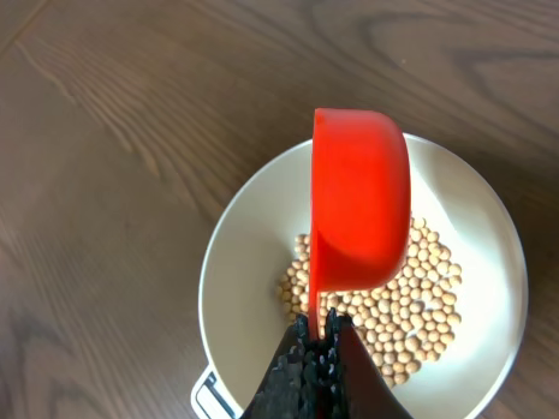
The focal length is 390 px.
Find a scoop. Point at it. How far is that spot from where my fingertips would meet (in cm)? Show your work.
Where the fingertips would meet: pixel (308, 357), depth ≈ 9.5 cm
Scoop: pixel (362, 185), depth ≈ 9.6 cm
Forward = object depth − fingertip depth = 9.6 − 9.5 = 0.1 cm
Right of the fingertips ≈ 1.3 cm
Down from the fingertips ≈ -4.2 cm
Total distance = √(forward² + right² + down²) = √(0.1² + 1.3² + (-4.2)²) = 4.4 cm
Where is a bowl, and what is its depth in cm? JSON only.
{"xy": [447, 391], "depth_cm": 19.1}
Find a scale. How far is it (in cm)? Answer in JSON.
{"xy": [218, 409], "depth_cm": 28.3}
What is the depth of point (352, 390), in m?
0.062
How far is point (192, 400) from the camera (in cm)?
29.5
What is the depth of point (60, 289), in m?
0.409
